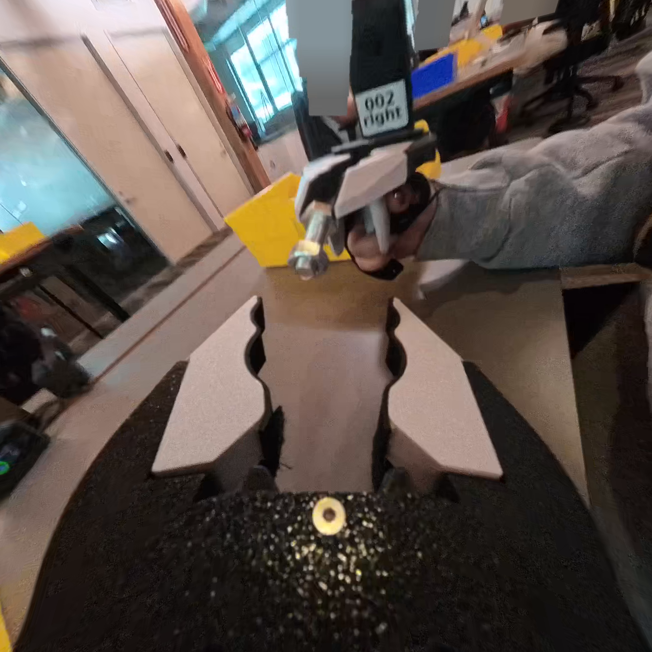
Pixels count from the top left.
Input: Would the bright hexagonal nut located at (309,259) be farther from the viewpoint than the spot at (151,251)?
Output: No.
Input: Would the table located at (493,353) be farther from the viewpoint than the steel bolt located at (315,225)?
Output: Yes.
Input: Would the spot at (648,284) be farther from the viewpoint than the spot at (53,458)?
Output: No.
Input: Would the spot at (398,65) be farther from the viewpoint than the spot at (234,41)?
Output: No.
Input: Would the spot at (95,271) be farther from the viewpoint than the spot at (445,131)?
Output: Yes.
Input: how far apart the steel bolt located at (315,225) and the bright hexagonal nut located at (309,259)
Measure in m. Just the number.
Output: 0.020
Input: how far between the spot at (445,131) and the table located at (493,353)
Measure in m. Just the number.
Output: 1.857
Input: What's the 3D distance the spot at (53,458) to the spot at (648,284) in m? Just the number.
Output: 0.607
